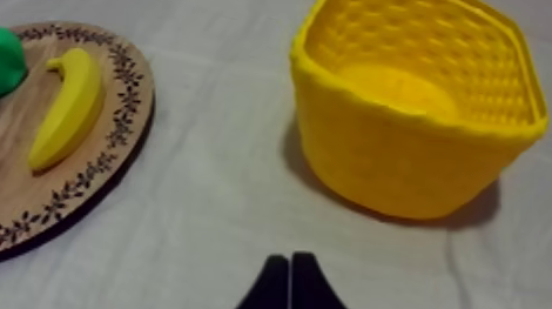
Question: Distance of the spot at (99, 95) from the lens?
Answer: 36.6 centimeters.

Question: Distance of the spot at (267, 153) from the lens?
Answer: 36.7 centimeters.

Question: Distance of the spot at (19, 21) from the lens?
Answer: 48.5 centimeters.

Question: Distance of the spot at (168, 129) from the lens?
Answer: 37.6 centimeters.

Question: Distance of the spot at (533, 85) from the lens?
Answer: 30.2 centimeters.

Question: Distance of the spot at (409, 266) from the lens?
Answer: 30.3 centimeters.

